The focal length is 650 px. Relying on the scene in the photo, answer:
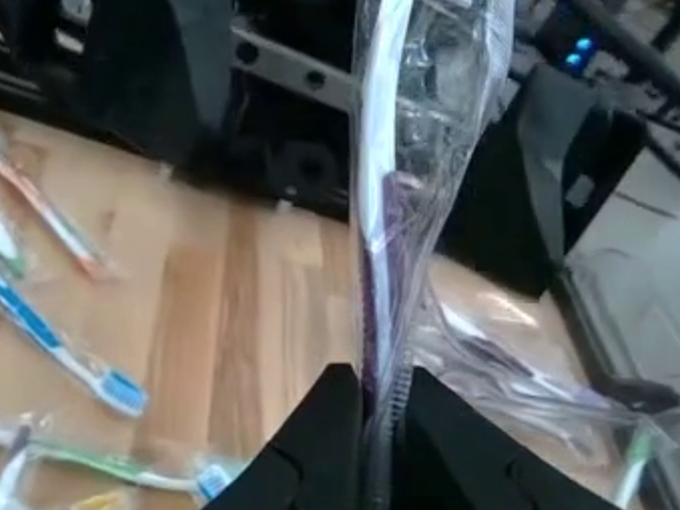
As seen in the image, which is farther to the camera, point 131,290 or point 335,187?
point 335,187

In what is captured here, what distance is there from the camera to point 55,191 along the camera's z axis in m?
0.477

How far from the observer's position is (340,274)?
55.9cm

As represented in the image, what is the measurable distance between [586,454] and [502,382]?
0.090 m

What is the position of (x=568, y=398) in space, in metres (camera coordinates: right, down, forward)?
(0.193, 0.122, 0.555)

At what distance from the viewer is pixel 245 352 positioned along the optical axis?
17.60 inches

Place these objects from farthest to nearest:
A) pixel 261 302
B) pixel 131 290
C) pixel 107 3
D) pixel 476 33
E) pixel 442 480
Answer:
pixel 261 302, pixel 131 290, pixel 107 3, pixel 476 33, pixel 442 480

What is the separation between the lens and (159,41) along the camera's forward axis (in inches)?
5.84

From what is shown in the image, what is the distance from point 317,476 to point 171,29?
111 millimetres

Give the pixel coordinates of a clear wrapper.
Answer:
(420,99)

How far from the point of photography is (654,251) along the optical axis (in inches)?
132.10

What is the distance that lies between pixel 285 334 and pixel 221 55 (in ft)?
1.156

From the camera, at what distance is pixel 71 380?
1.217 feet

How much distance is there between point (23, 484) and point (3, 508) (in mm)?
18

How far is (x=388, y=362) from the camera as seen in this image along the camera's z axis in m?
0.095

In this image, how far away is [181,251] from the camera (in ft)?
1.609

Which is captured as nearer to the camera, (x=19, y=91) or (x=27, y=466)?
(x=27, y=466)

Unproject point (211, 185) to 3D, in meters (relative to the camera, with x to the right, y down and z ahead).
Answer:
(-0.112, -0.060, 0.566)
